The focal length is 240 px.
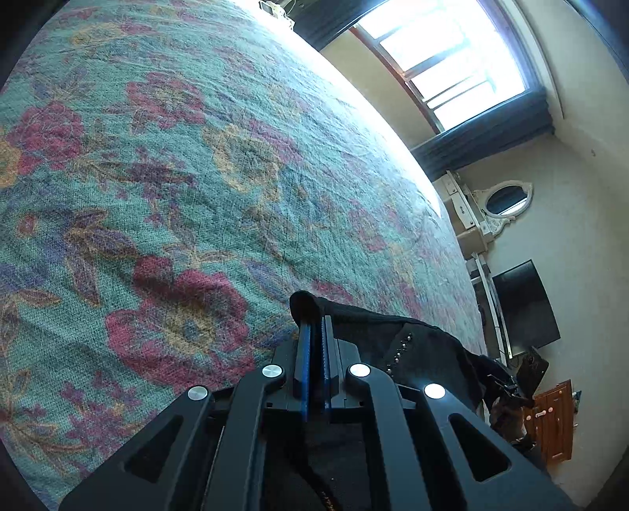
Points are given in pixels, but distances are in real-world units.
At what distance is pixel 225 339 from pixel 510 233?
9.983 feet

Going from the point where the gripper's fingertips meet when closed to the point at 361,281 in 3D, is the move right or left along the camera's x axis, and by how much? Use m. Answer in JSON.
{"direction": "right", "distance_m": 0.044}

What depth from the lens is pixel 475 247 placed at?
2.263 m

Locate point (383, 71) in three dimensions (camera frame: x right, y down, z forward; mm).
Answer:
(834, -2326, 2180)

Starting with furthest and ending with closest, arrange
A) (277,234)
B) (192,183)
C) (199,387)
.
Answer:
(277,234)
(192,183)
(199,387)

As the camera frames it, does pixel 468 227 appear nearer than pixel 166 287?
No

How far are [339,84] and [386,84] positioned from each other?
235.5 centimetres

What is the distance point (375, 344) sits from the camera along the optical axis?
19.2 centimetres

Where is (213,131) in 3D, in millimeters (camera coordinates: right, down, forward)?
(-77, -98, 152)

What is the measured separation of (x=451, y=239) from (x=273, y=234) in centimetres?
112.2

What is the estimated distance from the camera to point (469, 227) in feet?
7.091

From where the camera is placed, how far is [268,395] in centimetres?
6.7

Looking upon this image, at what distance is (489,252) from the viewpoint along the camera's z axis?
220.7 centimetres

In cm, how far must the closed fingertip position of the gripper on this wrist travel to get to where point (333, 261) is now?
8.4

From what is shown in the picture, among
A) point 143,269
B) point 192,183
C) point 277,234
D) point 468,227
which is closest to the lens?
point 143,269

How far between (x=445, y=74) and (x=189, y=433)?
12.104 ft

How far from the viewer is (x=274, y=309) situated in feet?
0.448

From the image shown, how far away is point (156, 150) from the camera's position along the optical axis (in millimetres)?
109

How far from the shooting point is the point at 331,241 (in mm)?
216

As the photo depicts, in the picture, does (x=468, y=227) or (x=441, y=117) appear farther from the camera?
(x=441, y=117)

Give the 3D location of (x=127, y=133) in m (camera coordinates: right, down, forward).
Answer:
(-0.111, -0.075, 0.094)

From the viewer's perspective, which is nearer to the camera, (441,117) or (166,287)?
(166,287)

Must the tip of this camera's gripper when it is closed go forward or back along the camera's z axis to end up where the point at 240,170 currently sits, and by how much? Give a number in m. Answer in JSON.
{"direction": "forward", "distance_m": 0.030}

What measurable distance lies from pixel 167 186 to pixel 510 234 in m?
3.053

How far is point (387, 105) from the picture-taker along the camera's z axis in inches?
98.19

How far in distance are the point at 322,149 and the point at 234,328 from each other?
0.865ft

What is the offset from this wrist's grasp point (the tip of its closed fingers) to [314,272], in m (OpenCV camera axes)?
(-0.001, -0.027, 0.047)
